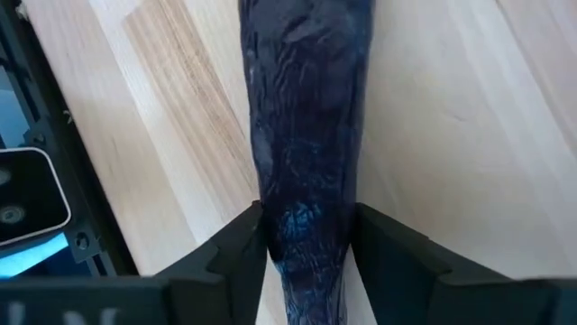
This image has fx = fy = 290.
How do I get my jaws over to the dark purple eggplant @ column 306, row 135? Need all three directions. Say it as you would aloud.
one centimetre left, then four centimetres up, then two centimetres back

